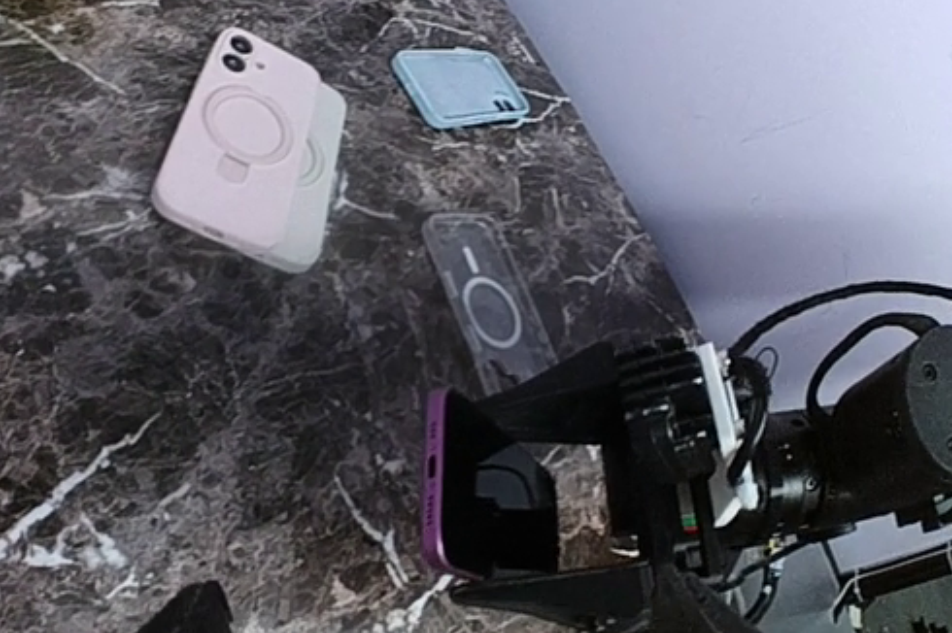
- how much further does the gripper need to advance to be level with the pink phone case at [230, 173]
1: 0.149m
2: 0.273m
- 2: 0.273m
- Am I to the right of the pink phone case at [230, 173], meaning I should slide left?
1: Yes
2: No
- 1: Yes
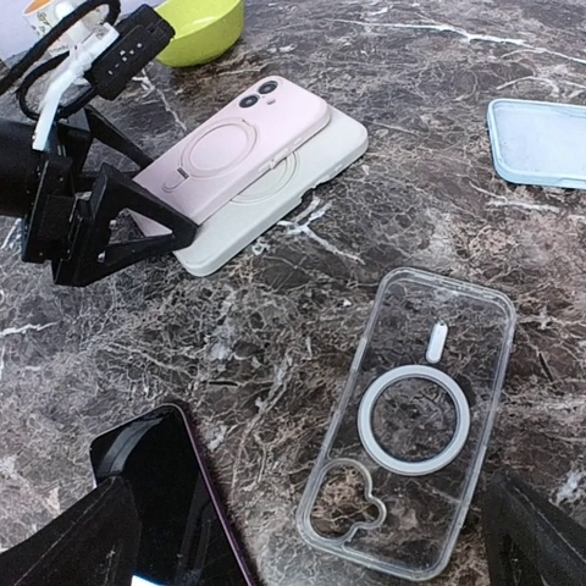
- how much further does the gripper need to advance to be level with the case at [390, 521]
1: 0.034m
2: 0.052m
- 2: 0.052m
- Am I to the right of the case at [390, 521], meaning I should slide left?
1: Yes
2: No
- 2: No
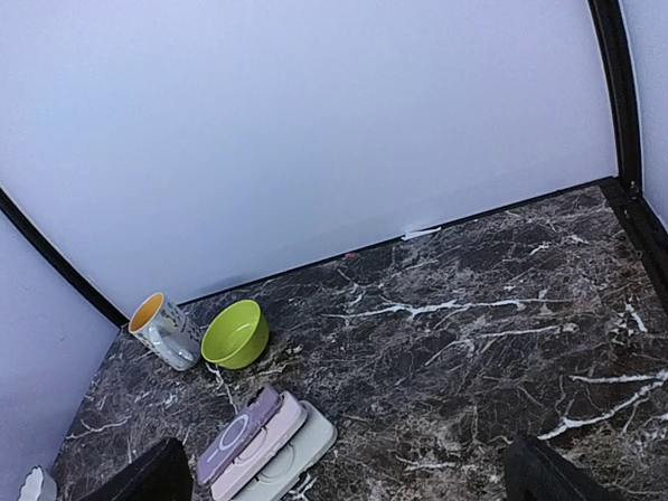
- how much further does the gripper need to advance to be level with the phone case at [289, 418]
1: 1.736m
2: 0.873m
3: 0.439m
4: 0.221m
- 4: 0.221m
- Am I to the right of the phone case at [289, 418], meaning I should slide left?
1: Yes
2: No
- 1: Yes
